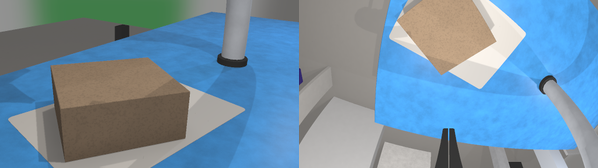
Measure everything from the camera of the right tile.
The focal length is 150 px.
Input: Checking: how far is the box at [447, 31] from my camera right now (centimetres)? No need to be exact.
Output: 36 cm
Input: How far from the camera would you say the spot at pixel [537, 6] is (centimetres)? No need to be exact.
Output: 40 cm
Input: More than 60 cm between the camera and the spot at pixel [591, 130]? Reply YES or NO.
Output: NO
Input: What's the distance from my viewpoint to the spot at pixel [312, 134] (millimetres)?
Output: 1114 mm
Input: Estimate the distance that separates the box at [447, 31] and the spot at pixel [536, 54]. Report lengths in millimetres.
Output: 362 mm
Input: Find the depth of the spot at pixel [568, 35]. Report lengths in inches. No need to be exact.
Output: 18 in
